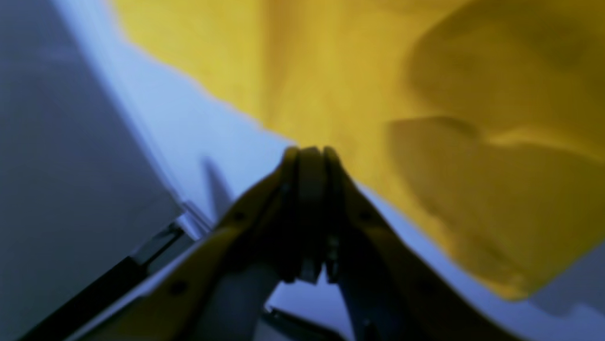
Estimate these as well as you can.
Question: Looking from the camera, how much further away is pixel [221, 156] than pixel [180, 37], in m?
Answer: 0.127 metres.

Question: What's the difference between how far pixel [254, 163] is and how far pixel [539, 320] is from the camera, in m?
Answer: 0.153 metres.

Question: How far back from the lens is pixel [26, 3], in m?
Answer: 0.465 metres.

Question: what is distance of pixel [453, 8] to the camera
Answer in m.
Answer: 0.094 metres.

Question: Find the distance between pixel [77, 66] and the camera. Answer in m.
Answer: 0.540 metres.

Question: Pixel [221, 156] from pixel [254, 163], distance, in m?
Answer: 0.079 metres.

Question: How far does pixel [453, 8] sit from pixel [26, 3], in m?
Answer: 0.603 metres.

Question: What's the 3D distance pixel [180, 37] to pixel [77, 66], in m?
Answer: 0.417 metres.

